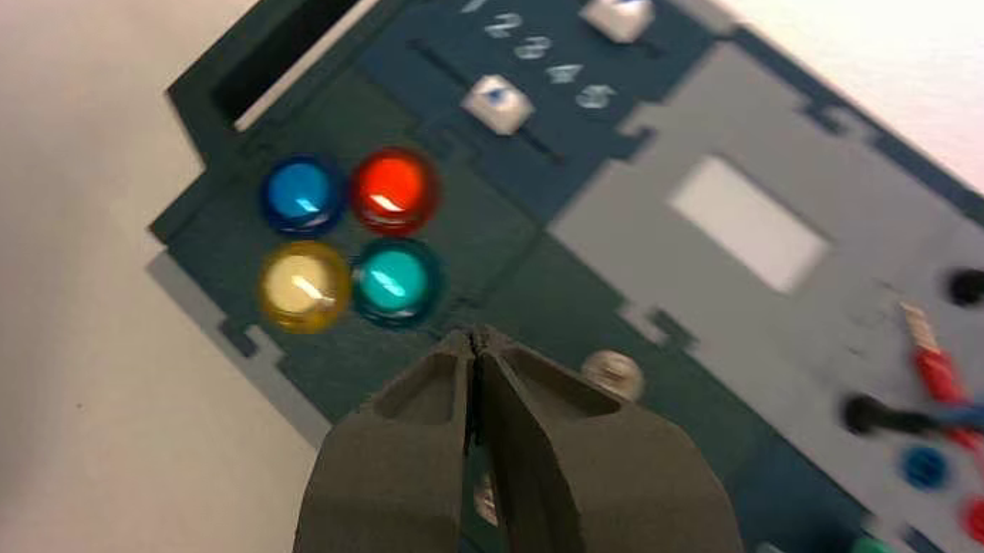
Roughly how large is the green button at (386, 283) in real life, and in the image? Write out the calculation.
Physical span ≈ 3.2 cm
Endpoints: (351, 283), (442, 283)
Span in the image = 442 − 351 = 91 px
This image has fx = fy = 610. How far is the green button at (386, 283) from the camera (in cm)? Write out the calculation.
Distance from the camera = focal length × physical span / span in the image = 610 × 3.2 / 91 = 21.5 cm
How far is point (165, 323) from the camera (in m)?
0.303
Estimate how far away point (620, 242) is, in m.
0.212
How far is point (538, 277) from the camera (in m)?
0.211
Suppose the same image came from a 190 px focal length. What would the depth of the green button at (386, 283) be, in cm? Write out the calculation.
Distance from the camera = focal length × physical span / span in the image = 190 × 3.2 / 91 = 6.7 cm
